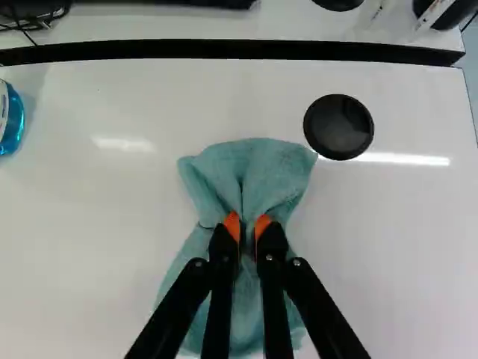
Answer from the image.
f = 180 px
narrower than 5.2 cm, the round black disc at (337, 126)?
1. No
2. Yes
1.

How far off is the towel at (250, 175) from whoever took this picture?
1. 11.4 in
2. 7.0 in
2.

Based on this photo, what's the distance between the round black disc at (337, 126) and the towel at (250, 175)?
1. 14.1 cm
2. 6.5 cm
1.

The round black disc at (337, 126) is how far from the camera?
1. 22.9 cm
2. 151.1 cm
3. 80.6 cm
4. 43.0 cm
1.

